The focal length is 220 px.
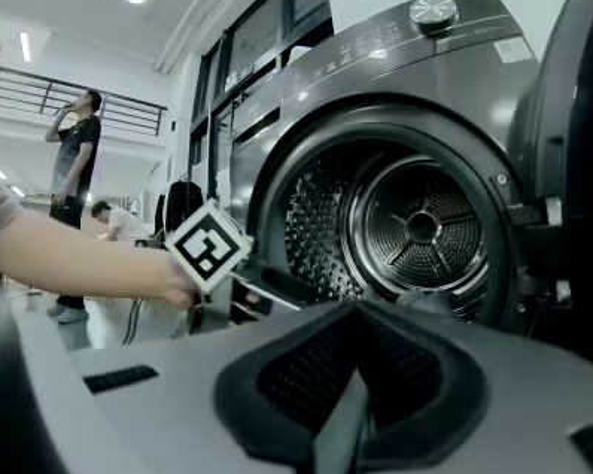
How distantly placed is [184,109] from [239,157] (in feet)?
14.50

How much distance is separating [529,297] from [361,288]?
0.63 m

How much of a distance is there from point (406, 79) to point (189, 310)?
1.270ft

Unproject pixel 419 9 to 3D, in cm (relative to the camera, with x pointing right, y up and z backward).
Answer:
(14.3, 29.2, -16.7)

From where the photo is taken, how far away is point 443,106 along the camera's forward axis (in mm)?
185

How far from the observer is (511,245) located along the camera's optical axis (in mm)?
165

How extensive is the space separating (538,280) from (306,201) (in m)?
0.63

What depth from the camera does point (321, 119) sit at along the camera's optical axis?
1.043 feet

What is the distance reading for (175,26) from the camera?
125.73 inches

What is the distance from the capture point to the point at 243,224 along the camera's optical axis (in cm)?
47.1

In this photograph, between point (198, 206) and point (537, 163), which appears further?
point (198, 206)

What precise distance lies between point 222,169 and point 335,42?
3.17 meters

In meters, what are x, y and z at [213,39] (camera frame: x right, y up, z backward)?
(-1.916, 3.758, -3.487)

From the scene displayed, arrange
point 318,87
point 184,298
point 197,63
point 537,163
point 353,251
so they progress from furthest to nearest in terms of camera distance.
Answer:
point 197,63 > point 353,251 > point 318,87 > point 184,298 > point 537,163

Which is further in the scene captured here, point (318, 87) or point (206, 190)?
point (206, 190)

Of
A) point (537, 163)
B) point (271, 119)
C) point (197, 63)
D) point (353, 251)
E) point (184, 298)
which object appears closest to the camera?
point (537, 163)

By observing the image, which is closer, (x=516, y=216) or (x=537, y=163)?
(x=537, y=163)

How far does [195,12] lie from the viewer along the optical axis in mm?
2911

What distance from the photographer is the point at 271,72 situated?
2.27 meters

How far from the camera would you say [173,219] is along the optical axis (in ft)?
9.81

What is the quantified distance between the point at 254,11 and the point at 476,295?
4.82 m

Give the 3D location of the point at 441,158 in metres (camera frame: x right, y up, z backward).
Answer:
(0.165, 0.087, -0.210)

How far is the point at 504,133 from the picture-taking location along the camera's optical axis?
0.484 ft
